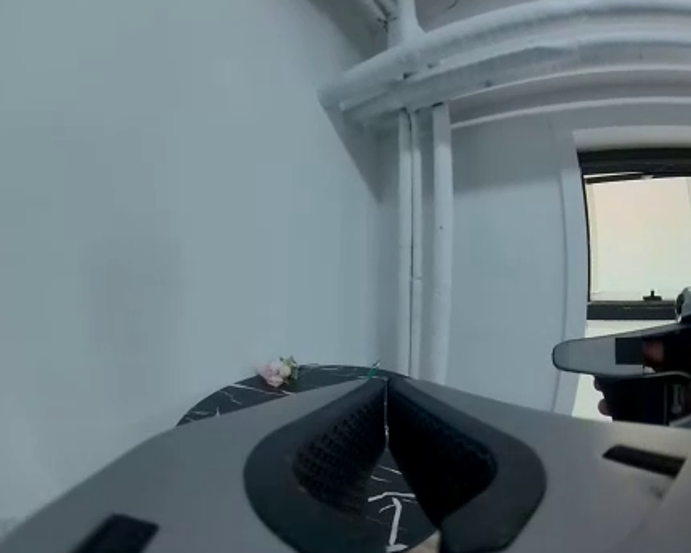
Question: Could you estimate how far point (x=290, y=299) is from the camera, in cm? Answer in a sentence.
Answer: From where the picture was taken, point (x=290, y=299) is about 108.6 centimeters away.

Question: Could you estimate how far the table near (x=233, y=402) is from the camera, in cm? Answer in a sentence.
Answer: From where the picture was taken, the table near (x=233, y=402) is about 77.6 centimeters away.

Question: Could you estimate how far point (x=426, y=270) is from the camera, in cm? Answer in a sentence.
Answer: From where the picture was taken, point (x=426, y=270) is about 117.0 centimeters away.

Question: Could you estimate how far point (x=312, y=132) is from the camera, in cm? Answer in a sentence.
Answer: From where the picture was taken, point (x=312, y=132) is about 112.8 centimeters away.

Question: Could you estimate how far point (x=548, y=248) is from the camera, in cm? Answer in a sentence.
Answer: From where the picture was taken, point (x=548, y=248) is about 94.7 centimeters away.

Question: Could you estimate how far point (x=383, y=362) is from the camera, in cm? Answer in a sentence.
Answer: From where the picture was taken, point (x=383, y=362) is about 160.3 centimeters away.

